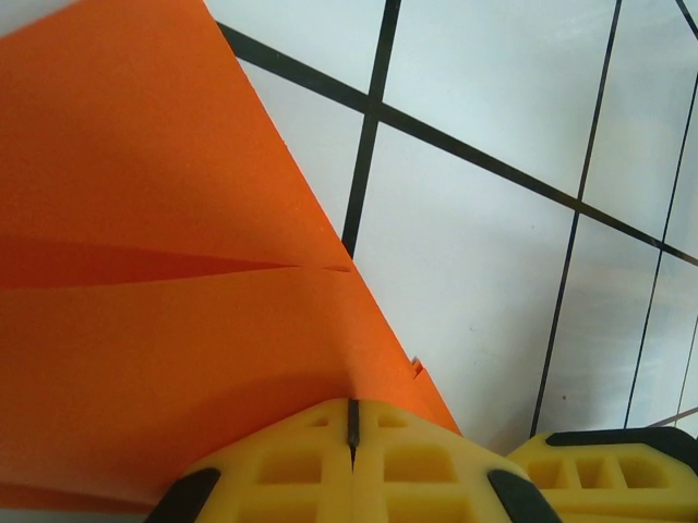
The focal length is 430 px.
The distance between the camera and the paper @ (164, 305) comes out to 66mm.
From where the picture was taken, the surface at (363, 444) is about 72mm away.
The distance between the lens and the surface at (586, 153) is 150mm.
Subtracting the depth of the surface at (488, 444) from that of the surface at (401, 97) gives -43mm.
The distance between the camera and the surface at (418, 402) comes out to 109mm.
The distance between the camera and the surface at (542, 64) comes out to 125mm.
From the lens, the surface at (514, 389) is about 141mm away.
